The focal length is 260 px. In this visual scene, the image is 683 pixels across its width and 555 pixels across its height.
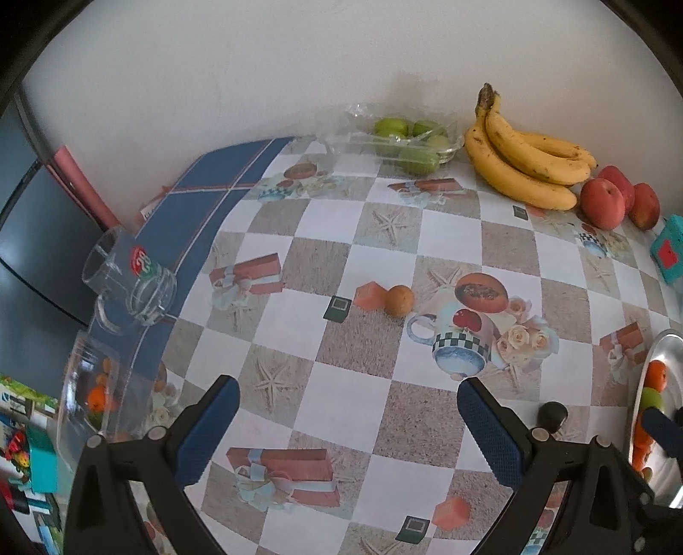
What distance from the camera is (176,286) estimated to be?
0.293m

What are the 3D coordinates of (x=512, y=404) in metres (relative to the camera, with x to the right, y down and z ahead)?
(0.138, 0.086, 0.172)

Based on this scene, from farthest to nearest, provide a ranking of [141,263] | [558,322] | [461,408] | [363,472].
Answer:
[141,263], [558,322], [363,472], [461,408]

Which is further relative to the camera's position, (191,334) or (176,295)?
(176,295)

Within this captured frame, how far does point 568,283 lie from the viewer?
203mm

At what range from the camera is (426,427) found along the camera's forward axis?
0.180 meters

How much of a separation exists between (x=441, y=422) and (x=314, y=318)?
142 mm

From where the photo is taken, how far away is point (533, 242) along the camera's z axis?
0.232 m

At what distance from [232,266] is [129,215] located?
0.991 m

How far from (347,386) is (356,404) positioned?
0.058 feet

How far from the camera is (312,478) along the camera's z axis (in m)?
0.173

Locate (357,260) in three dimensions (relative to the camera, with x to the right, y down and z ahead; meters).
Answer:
(0.012, -0.039, 0.260)

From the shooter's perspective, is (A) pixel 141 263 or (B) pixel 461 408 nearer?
(B) pixel 461 408

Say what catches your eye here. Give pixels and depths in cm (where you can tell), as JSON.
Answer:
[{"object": "glass bowl", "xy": [86, 393]}, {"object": "glass mug", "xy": [128, 278]}, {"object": "dark fruit", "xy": [552, 416], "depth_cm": 14.4}, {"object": "small brown fruit", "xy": [399, 301], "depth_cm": 21.1}]

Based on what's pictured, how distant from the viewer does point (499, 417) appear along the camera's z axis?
0.074m

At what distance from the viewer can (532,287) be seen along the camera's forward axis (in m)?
0.212

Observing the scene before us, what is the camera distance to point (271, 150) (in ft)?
1.358

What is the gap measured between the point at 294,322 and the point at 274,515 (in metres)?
0.181
